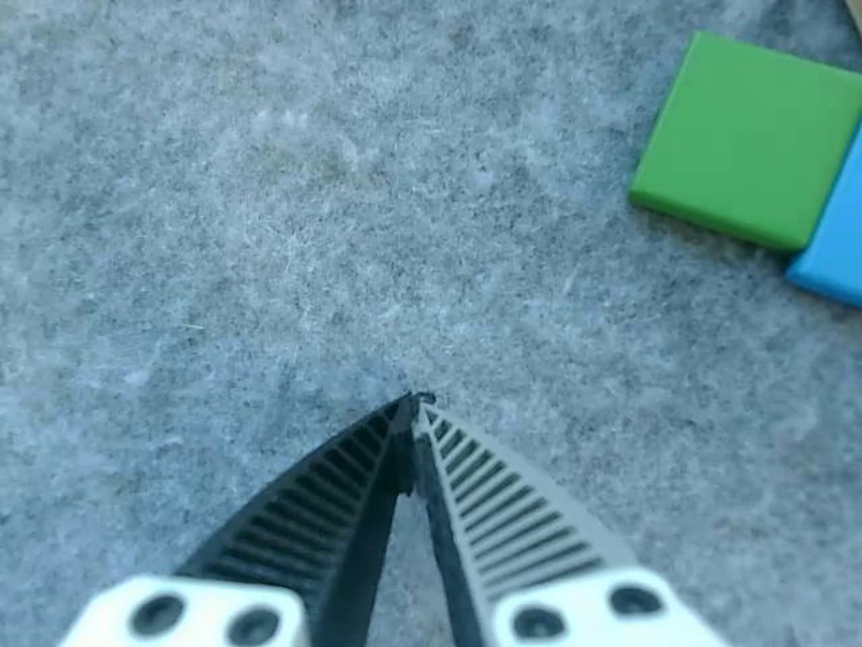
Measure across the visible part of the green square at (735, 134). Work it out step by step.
Real size ≈ 3.5 cm
Edges: (662, 110), (839, 170)
Size in the image = √((839 − 662)² + (170 − 110)²) = 187 px
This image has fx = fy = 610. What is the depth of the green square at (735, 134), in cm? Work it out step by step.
Depth = focal length × real size / size in the image = 610 × 3.5 / 187 = 11.4 cm
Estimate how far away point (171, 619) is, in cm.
7.1
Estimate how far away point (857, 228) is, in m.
0.12
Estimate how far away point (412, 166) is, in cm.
13.8
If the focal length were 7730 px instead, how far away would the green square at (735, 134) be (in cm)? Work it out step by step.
Depth = focal length × real size / size in the image = 7730 × 3.5 / 187 = 144.7 cm
